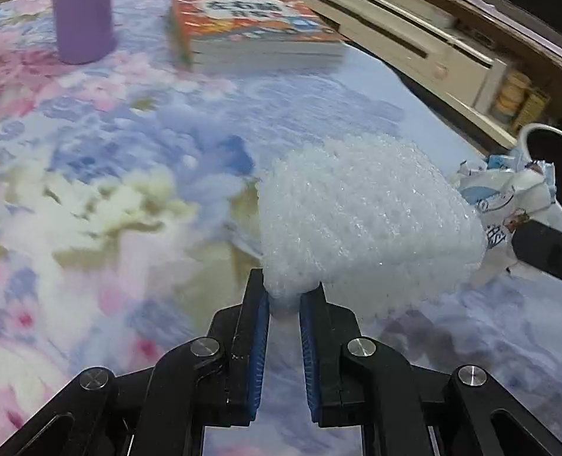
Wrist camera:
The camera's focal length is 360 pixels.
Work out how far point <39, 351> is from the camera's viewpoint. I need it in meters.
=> approx. 0.134 m
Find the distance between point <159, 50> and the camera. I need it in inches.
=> approx. 12.2 in
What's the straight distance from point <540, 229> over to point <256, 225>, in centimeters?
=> approx. 13.9 cm
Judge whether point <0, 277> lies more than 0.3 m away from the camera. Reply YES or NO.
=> NO
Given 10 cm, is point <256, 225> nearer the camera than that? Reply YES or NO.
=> NO
